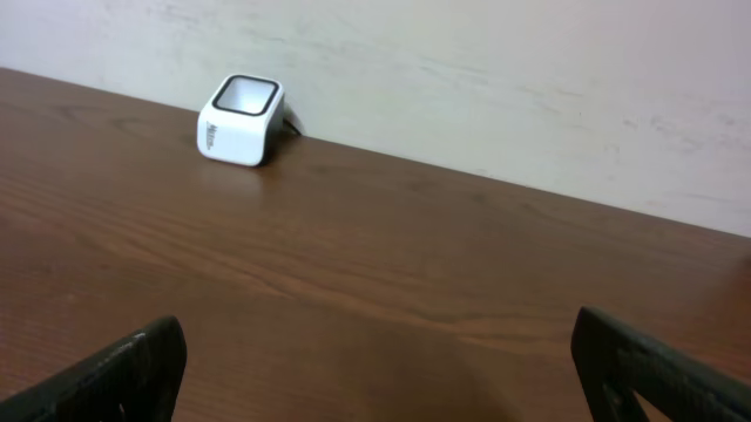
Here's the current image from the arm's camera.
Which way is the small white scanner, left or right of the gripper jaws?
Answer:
left
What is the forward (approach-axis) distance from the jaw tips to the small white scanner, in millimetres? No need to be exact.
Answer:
413 mm
